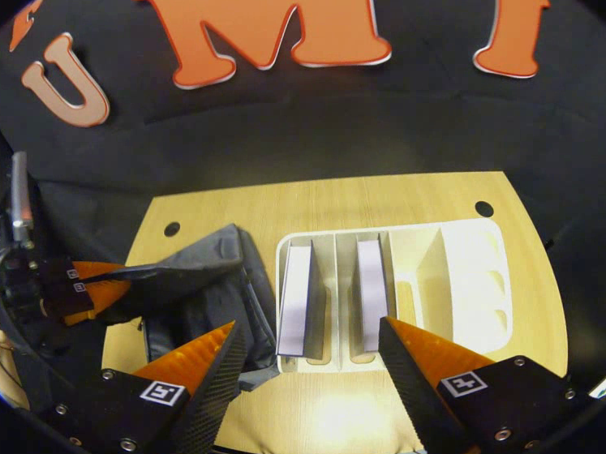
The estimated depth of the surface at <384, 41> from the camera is 30.2 cm.
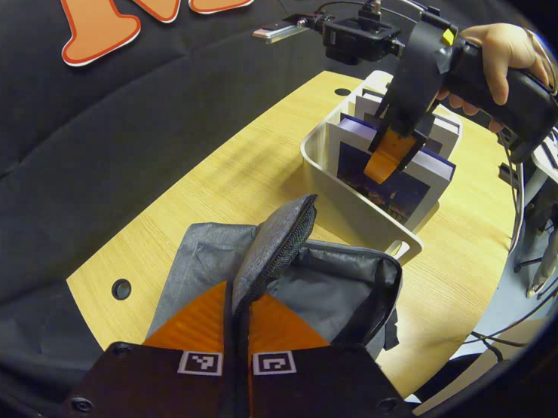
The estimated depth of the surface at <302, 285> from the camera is 37.5 cm.
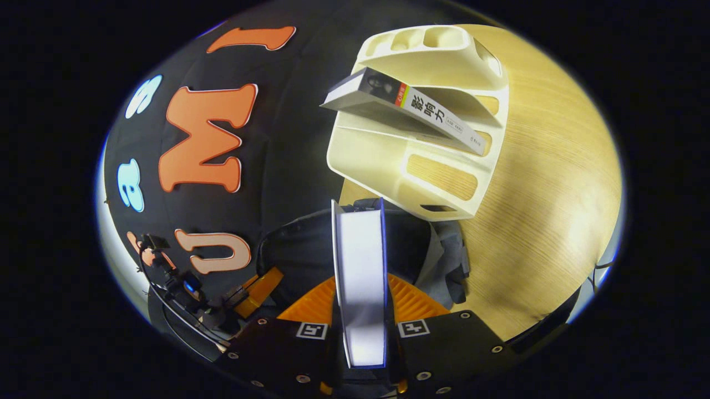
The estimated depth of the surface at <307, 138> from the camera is 54.4 cm.
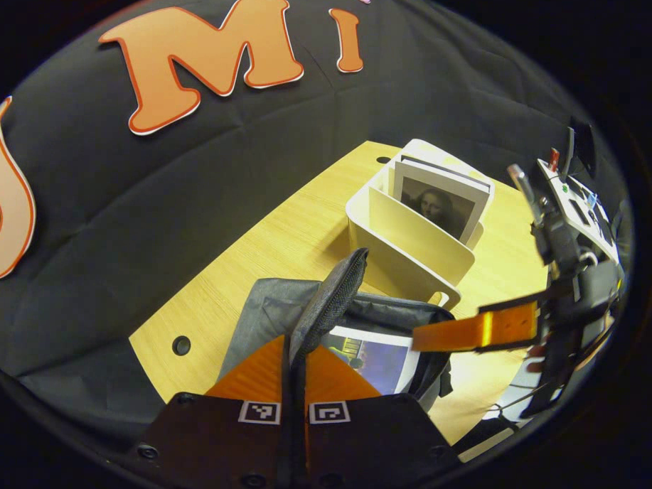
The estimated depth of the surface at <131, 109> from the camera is 17.4 cm.
